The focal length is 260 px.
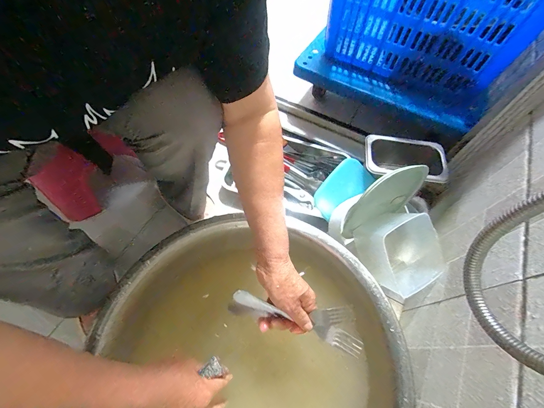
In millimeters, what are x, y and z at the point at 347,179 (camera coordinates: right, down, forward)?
(162, -52, 555)

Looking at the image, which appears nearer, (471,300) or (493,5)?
(471,300)

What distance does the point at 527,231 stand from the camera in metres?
0.318

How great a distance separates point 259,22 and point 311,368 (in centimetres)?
49.5

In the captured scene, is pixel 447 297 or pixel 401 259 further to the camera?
pixel 401 259

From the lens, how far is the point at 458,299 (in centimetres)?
39.8

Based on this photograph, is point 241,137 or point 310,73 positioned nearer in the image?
point 241,137

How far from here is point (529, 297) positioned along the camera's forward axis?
0.276 m

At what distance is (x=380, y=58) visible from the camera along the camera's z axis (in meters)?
0.609

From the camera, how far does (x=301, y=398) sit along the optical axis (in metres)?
0.419

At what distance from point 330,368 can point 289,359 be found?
6.7 centimetres

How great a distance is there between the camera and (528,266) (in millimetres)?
297

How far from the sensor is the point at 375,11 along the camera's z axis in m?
0.543

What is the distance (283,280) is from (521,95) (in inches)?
22.78

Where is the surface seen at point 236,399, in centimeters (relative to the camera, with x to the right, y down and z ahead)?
(-5.7, 31.5, 41.9)

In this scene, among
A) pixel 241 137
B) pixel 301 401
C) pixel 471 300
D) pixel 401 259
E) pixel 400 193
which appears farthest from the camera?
pixel 401 259

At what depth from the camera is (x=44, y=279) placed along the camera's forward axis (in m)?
0.340

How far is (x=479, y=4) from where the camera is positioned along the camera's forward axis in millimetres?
476

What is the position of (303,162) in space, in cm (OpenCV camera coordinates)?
(8.2, -10.9, 68.0)

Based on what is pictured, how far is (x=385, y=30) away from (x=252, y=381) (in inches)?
29.09

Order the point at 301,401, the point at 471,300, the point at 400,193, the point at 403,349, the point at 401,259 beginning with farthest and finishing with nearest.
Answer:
1. the point at 401,259
2. the point at 400,193
3. the point at 301,401
4. the point at 403,349
5. the point at 471,300

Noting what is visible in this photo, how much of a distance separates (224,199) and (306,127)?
0.324 m

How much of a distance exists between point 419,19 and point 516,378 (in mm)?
607
